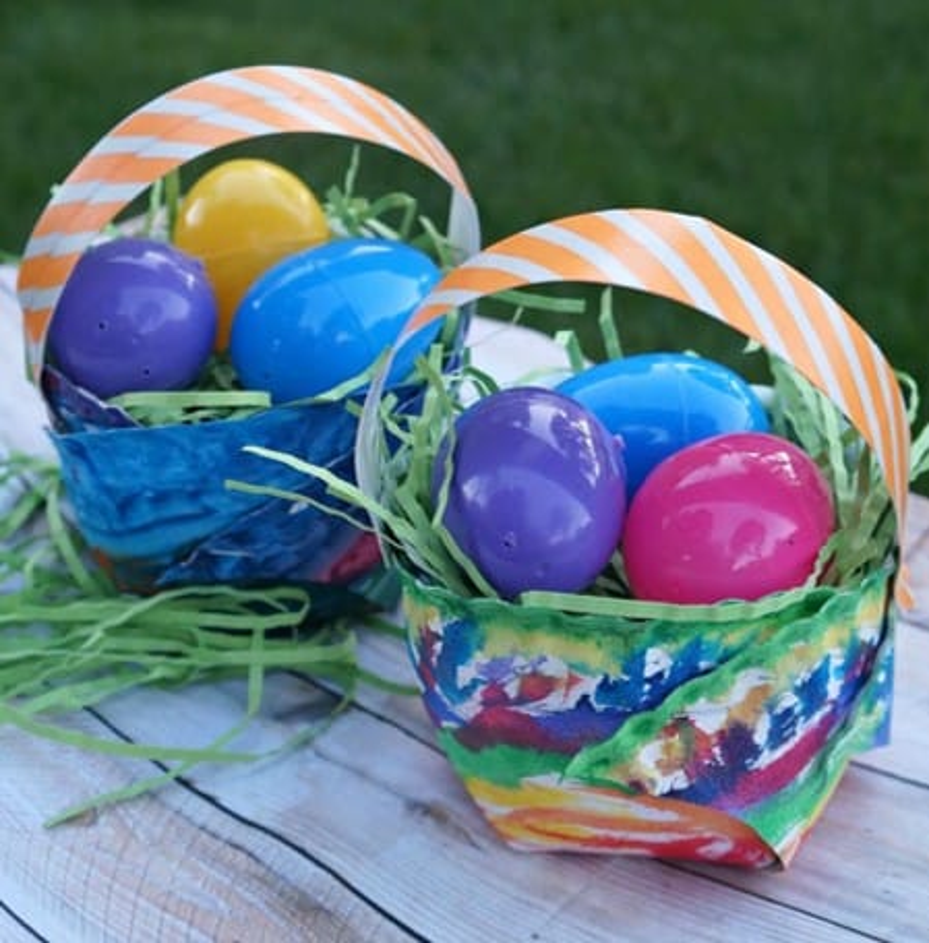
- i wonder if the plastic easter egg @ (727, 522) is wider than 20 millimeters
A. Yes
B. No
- A
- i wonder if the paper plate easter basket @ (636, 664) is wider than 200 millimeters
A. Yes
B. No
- B
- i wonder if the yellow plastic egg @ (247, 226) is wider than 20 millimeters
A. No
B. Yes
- B
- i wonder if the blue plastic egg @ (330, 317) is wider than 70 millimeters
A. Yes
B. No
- B
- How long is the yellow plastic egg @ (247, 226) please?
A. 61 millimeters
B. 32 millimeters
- A
